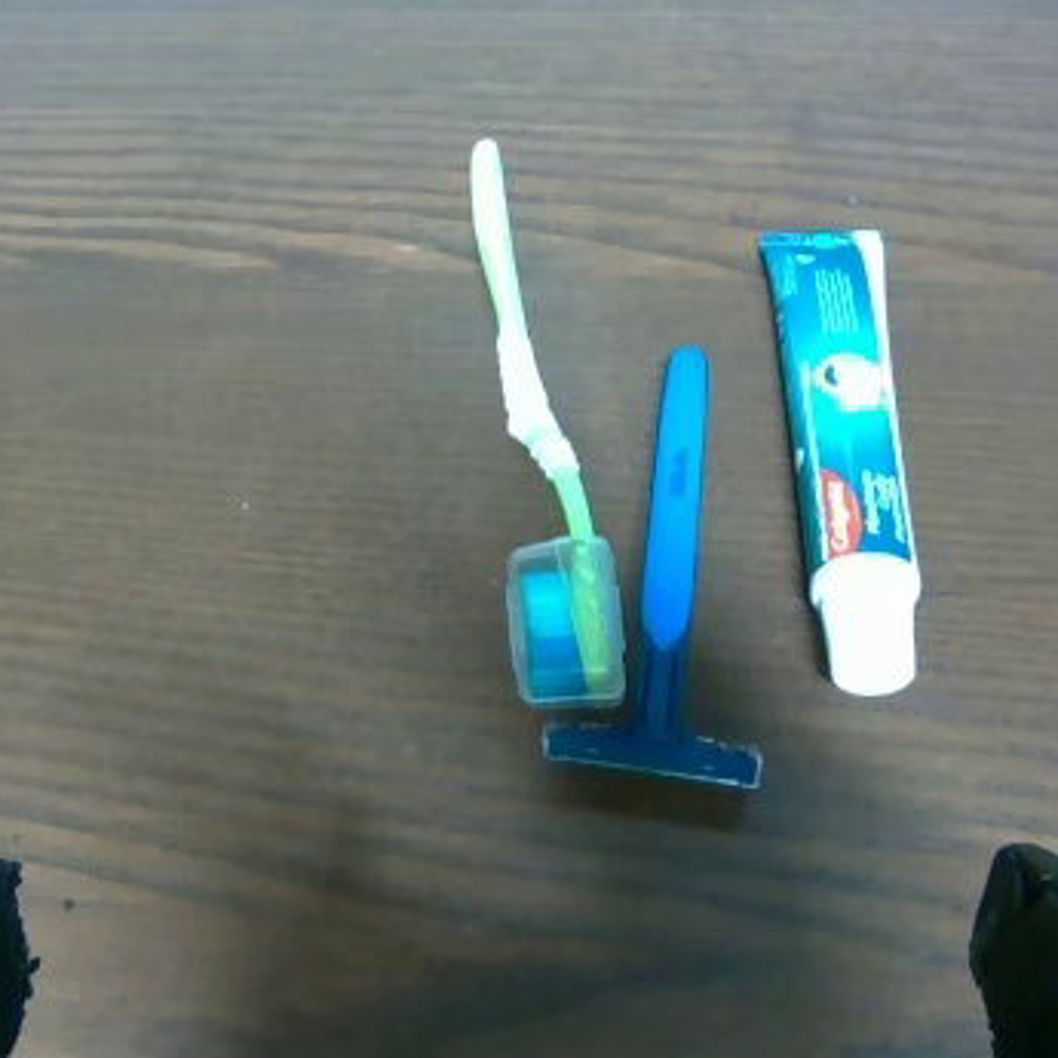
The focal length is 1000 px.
Which side of the toothpaste tube do I nudge, left or right, so it ends up farther from the middle of the image?
A) right B) left
Answer:
B) left
Which way should the camera turn, left or right, for the toothpaste tube to leave the frame before whatever is at the centre of the current view does?
A) left B) right
Answer:
A) left
